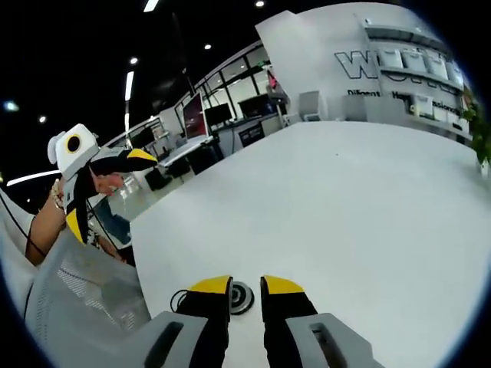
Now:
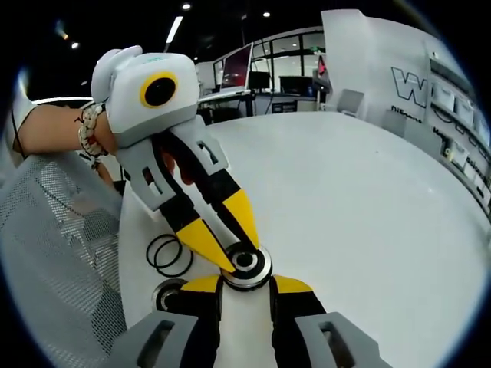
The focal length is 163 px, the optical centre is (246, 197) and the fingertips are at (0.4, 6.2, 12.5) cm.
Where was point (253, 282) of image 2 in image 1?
[242, 307]
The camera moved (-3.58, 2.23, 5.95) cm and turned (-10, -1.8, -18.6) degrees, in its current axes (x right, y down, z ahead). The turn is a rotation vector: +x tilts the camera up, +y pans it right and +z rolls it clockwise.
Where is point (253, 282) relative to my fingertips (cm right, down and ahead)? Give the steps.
Same point in image 1: (242, 307)
Lens distortion: too large to triangulate
Depth by eye ≈ 10.8 cm
Right of the camera ≈ 0.5 cm
Down from the camera ≈ 6.2 cm
From the fingertips = (right, down, depth) − fingertips = (0.5, 6.2, 10.8) − (0.4, 6.2, 12.5) = (0.1, 0.0, -1.7) cm
Between the fingers? yes
